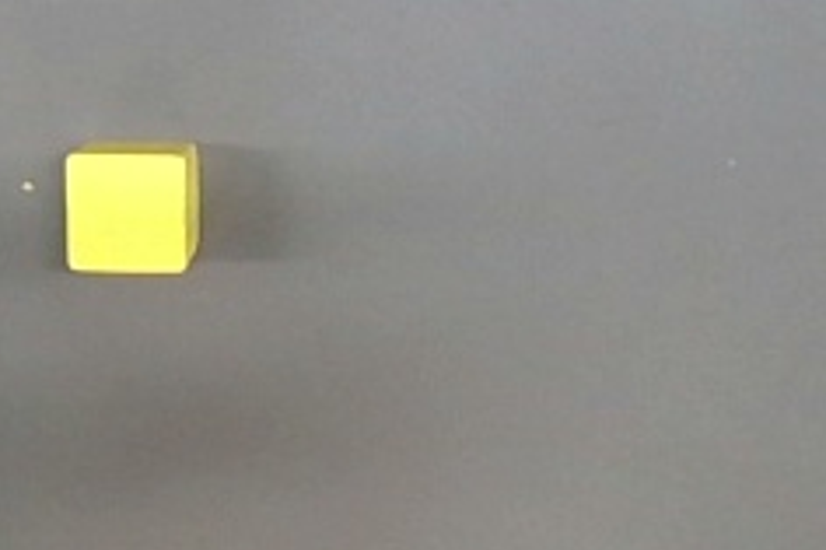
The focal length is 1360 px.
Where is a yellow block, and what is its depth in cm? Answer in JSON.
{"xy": [127, 194], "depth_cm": 55.0}
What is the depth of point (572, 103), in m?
0.587
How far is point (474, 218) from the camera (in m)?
0.597
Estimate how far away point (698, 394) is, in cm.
60.9
